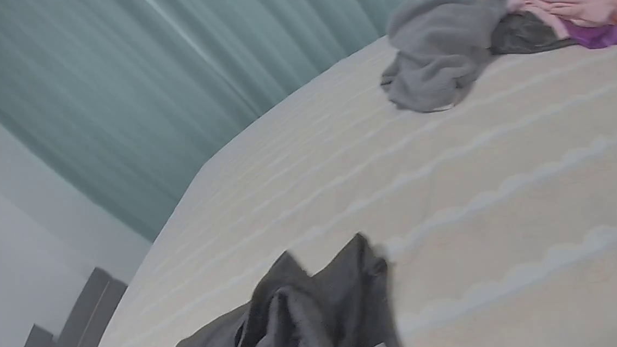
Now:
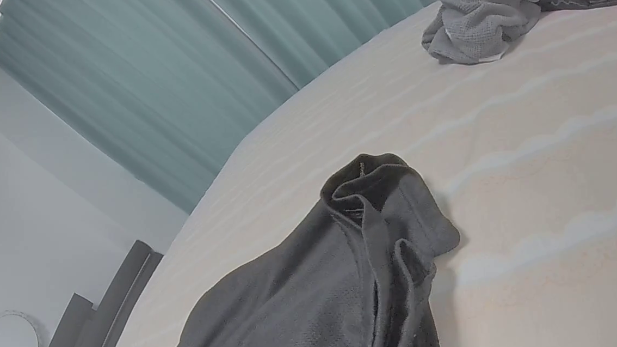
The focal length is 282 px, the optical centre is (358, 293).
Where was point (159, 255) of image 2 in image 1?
[121, 284]
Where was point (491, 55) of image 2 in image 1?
[444, 104]
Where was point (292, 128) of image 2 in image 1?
[257, 162]
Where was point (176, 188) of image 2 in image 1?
[136, 214]
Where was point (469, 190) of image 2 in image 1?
[428, 242]
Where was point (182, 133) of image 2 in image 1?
[141, 158]
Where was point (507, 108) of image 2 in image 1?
[458, 162]
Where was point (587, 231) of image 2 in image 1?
[522, 279]
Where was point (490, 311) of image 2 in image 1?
[448, 346]
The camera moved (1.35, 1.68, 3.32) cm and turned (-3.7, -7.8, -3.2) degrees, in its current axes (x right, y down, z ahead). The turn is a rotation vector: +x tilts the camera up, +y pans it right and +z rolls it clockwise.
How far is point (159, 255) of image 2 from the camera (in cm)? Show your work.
Match in image 1: (121, 284)
Lens distortion: too large to triangulate
Depth ≈ 205.8 cm
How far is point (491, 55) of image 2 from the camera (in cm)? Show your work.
Match in image 1: (444, 104)
Lens distortion: too large to triangulate
Depth ≈ 23.1 cm
